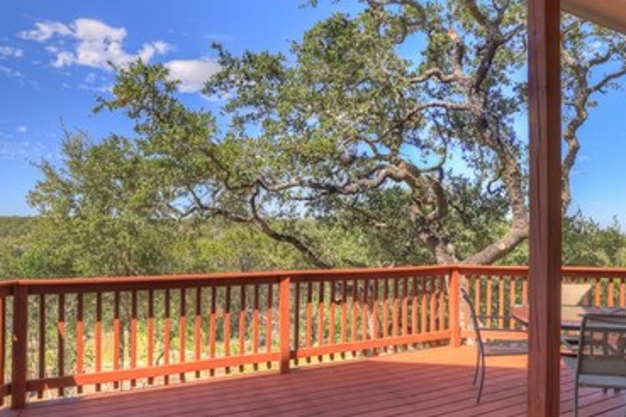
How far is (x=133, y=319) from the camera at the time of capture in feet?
13.0

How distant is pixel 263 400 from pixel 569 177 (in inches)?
349

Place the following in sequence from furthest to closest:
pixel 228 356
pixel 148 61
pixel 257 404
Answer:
1. pixel 148 61
2. pixel 228 356
3. pixel 257 404

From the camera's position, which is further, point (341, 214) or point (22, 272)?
point (22, 272)

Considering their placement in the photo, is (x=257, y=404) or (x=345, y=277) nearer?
(x=257, y=404)

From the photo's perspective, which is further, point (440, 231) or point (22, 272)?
point (22, 272)

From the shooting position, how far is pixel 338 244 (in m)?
10.8

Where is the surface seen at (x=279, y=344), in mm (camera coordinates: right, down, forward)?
(-308, 1324, 4387)

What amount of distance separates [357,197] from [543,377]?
834cm

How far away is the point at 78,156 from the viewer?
14.8m

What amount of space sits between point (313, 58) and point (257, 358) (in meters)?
6.64

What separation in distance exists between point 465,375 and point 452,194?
20.8ft

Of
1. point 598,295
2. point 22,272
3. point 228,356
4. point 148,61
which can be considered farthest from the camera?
point 22,272

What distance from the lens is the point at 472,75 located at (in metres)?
9.03

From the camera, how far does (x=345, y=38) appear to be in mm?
9048

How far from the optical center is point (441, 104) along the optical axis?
8.75 m

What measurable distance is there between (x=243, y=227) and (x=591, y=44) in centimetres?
858

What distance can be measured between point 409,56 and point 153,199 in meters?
6.26

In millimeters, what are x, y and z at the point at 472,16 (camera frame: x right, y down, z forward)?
(3091, -3668, 8729)

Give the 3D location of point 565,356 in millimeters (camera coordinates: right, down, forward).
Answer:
(1932, 1133, 3254)

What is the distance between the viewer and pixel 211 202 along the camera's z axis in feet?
32.9

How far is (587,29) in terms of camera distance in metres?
8.82

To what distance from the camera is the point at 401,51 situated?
30.7 feet
